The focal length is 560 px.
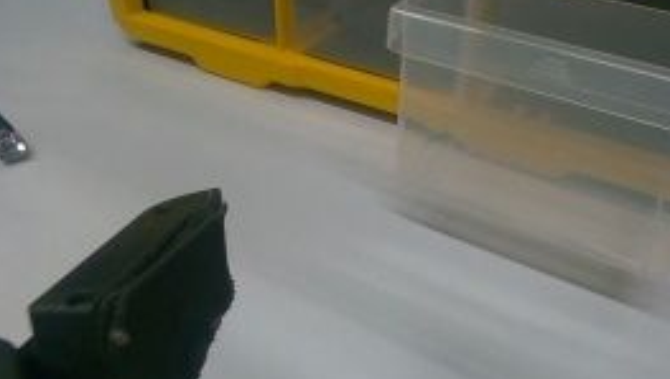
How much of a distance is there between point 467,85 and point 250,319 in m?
0.117

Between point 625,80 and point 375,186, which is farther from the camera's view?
point 375,186

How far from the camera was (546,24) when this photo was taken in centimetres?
22.8

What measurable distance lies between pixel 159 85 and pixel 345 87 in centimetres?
12.2

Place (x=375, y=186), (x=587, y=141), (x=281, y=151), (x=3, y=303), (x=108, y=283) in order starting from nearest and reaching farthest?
(x=108, y=283) < (x=587, y=141) < (x=3, y=303) < (x=375, y=186) < (x=281, y=151)

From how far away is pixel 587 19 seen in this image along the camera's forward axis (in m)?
0.218

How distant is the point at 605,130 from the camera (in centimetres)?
17.2

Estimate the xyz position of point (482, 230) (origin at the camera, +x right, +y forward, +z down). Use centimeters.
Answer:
(6.4, 23.5, 1.8)

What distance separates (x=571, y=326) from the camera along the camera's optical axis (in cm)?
20.3

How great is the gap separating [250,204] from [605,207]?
0.511 ft

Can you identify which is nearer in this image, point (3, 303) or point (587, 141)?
point (587, 141)

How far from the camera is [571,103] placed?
172 mm

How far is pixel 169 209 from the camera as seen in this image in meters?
0.090

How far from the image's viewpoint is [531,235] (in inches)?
8.41

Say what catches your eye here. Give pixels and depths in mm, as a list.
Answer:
- small metal nail clipper (3, 136): 297 mm

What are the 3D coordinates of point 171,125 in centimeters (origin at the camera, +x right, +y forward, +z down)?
(-9.1, 32.4, -3.6)

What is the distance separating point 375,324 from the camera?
0.207 m

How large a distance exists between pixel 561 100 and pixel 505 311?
8.8 centimetres
